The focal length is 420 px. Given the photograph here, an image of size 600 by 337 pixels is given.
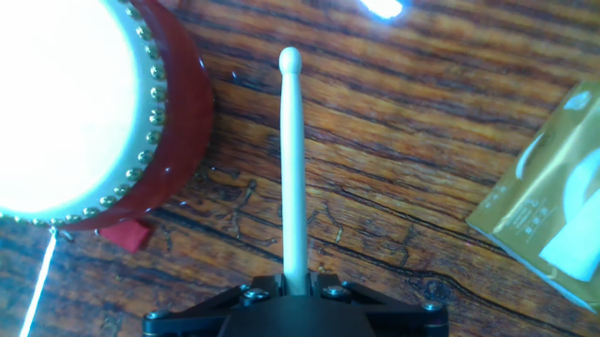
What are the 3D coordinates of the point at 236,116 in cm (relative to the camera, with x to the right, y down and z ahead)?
(-5.4, -4.0, 34.7)

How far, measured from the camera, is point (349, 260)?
13.53 inches

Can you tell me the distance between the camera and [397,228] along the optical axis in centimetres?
34.0

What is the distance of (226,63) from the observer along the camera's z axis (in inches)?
13.63

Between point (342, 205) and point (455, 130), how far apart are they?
106 mm

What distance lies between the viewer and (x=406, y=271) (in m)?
0.340

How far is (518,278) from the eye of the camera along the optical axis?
0.333 m

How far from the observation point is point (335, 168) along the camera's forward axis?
0.342 m

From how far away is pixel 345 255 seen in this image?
344mm

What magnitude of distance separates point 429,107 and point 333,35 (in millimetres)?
96

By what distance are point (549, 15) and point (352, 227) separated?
0.222 m

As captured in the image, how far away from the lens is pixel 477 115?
1.089 ft

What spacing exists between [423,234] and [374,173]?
0.203 feet

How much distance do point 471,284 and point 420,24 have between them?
20.9 centimetres

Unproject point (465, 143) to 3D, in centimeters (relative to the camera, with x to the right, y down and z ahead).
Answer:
(12.8, -1.6, 33.4)

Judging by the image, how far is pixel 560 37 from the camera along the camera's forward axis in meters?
0.324

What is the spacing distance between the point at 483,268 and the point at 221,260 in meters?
0.211

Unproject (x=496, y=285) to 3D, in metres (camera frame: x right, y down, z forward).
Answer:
(0.152, 0.096, 0.335)
